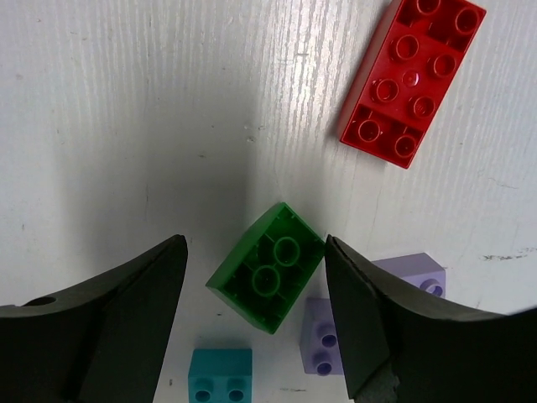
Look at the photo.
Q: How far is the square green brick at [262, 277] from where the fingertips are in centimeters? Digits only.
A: 2.0
